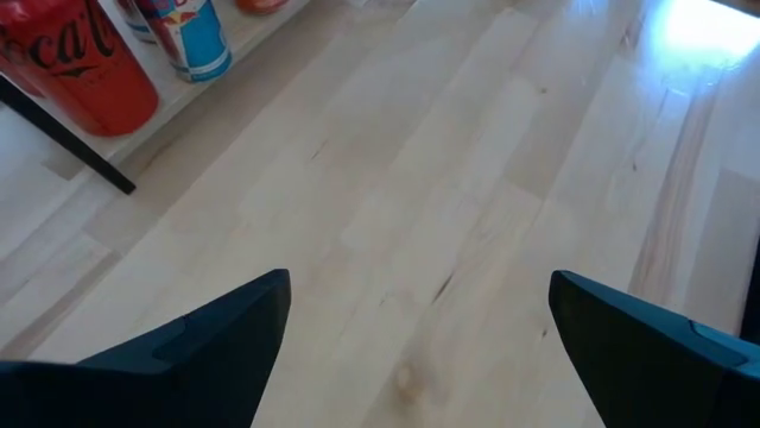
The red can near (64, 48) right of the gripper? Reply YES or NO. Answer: NO
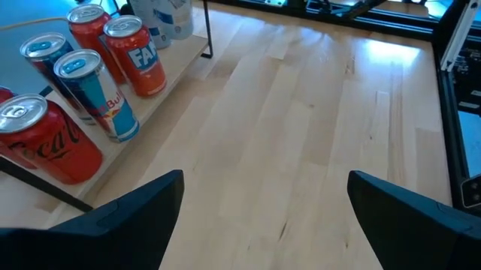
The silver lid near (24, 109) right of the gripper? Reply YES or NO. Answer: NO
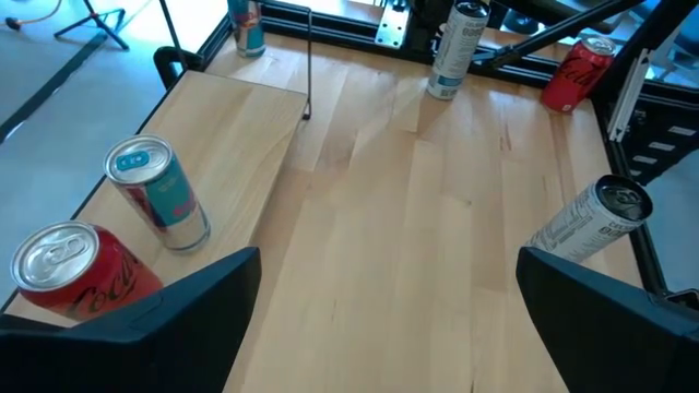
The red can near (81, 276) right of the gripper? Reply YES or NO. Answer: NO
